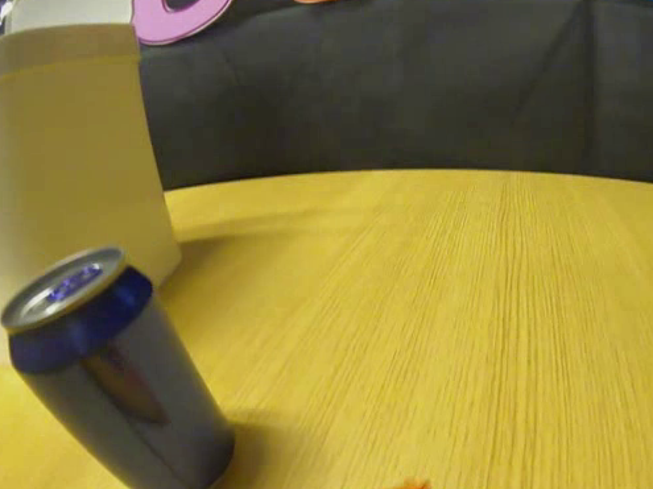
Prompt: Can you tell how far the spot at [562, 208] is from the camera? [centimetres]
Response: around 48.4 cm

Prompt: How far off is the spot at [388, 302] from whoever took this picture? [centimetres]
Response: around 32.3 cm

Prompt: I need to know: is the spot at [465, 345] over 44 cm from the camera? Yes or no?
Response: no

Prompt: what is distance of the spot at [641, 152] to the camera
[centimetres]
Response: around 59.5 cm

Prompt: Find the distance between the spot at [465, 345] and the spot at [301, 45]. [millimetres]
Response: around 710 mm

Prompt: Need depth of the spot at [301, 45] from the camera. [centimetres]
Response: around 73.7 cm

